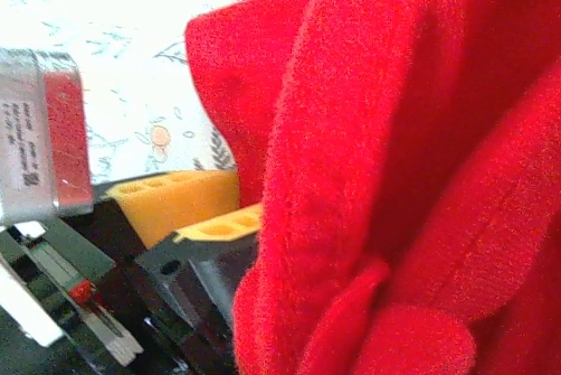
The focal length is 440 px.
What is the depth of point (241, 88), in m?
0.19
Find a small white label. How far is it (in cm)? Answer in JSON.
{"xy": [24, 140], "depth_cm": 10.8}
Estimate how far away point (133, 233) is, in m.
0.18
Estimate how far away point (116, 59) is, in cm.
23.0
